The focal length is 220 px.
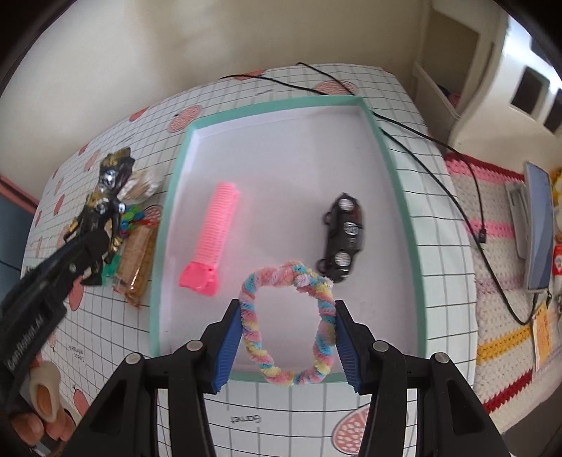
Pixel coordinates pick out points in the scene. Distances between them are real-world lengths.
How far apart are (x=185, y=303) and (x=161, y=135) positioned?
294 millimetres

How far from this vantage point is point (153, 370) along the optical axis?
64mm

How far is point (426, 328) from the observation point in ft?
0.410

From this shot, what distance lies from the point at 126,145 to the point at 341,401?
1.752 feet

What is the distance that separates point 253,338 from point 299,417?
10.6 centimetres

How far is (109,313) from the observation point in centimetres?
20.5

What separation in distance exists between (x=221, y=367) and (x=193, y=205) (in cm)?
19.3

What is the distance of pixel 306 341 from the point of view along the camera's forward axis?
16.4 cm

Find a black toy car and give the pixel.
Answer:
(342, 236)

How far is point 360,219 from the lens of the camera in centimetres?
16.3

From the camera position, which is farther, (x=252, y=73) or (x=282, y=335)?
(x=252, y=73)

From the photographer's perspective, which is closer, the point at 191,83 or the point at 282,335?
the point at 282,335

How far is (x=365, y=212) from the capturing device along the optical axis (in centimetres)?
18.9

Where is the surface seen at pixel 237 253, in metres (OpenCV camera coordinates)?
(-0.043, 0.005, 0.197)

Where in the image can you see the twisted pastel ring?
(288,320)

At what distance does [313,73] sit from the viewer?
0.284 metres

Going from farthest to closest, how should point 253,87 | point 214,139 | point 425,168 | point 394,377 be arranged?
1. point 253,87
2. point 214,139
3. point 425,168
4. point 394,377

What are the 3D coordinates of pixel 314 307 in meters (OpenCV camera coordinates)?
(0.024, 0.049, 0.172)

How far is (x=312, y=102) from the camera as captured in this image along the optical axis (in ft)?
0.726
